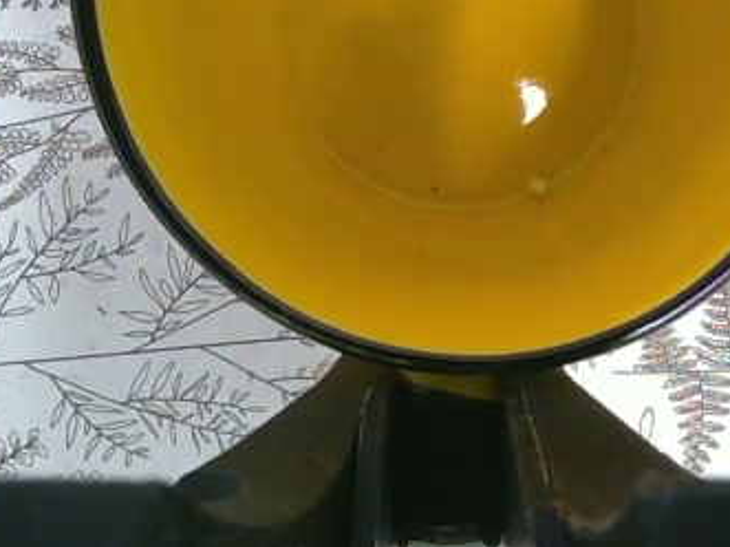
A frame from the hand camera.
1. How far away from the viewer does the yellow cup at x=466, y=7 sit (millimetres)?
136 millimetres.
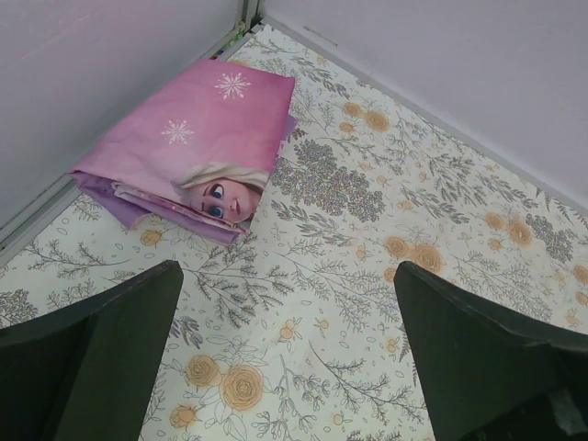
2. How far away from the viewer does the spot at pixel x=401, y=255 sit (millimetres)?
436 millimetres.
